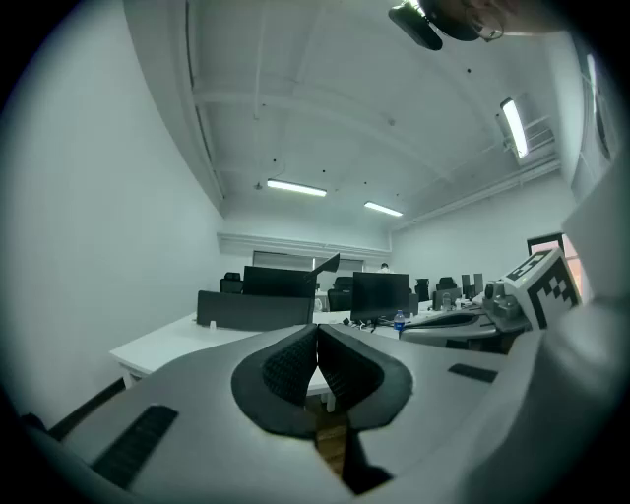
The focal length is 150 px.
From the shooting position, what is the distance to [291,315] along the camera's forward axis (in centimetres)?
100.6

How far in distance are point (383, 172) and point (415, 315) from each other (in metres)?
2.96

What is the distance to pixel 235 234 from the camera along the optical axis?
332.9cm

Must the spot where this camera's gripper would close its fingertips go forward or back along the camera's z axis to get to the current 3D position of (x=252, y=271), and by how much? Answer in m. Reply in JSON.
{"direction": "forward", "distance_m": 0.999}

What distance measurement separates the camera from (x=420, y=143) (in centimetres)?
200.1

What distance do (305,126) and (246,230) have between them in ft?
9.19

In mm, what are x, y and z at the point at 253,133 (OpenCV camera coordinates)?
(-1142, -2128, 2147)

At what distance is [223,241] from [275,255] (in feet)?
4.83

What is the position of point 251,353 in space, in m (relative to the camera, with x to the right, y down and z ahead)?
(-0.033, 0.052, 0.062)

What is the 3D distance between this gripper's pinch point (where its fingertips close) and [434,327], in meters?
0.13

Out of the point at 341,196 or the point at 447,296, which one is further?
the point at 341,196

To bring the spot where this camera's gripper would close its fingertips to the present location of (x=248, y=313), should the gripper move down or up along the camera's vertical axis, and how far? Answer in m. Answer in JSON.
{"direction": "down", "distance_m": 0.377}

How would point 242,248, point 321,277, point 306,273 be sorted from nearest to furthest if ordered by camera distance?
point 306,273
point 242,248
point 321,277

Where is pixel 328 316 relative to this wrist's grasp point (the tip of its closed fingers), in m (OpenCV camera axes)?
(0.117, 0.660, 1.417)

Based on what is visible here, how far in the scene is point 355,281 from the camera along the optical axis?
3.482 ft

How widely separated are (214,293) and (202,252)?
2.22 meters

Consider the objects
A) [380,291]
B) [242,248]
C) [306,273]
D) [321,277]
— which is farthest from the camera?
[321,277]

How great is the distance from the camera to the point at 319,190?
283.4cm

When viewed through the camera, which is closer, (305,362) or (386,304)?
(305,362)

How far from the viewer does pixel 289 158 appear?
9.042ft

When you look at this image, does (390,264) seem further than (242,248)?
Yes

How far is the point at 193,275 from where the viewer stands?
6.958ft

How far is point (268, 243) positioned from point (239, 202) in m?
1.47

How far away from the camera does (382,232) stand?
477.0cm

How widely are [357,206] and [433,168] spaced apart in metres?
2.24

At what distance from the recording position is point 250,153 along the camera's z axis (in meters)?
2.56

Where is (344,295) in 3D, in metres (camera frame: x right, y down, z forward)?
(0.398, 0.658, 2.094)
